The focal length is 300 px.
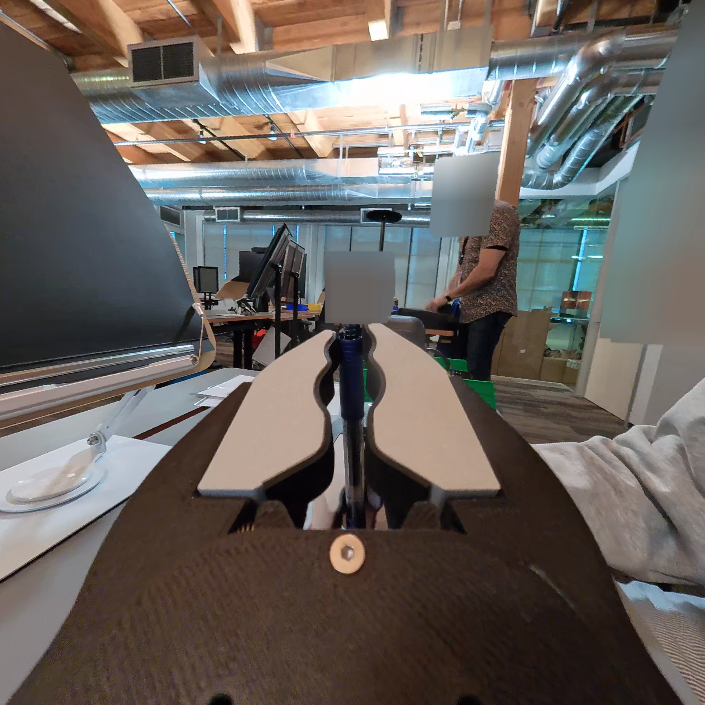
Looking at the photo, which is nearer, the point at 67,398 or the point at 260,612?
the point at 260,612

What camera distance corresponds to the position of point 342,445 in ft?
0.70

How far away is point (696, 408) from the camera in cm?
31.2

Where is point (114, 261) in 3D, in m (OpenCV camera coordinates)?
(-0.260, -0.100, 0.324)

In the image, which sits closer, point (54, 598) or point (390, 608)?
point (390, 608)

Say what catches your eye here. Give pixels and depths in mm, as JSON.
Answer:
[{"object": "pen", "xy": [351, 381], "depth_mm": 128}]

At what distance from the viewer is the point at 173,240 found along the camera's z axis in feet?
1.38

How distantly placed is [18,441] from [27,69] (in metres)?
0.46

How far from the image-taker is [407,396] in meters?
0.09

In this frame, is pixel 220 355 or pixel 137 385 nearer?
pixel 137 385

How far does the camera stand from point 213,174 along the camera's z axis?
16.357ft

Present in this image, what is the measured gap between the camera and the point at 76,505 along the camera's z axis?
29.8 centimetres

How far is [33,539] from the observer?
25.6 centimetres

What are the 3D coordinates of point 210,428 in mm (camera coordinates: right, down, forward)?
(-37, 20, 78)

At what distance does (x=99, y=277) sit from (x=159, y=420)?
292mm

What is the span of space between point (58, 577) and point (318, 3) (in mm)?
3940

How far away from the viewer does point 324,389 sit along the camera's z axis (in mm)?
100

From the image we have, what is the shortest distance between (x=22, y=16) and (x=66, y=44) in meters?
0.32
